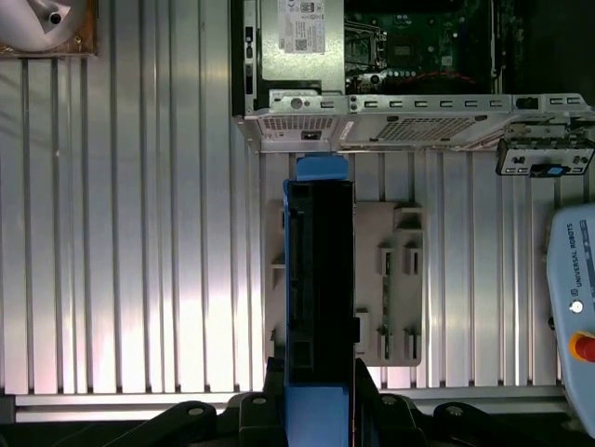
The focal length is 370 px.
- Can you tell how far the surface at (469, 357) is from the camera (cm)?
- Roughly 49.7 centimetres.
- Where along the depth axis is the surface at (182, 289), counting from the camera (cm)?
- Roughly 49.2 centimetres.
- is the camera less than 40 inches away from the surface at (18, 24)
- Yes.
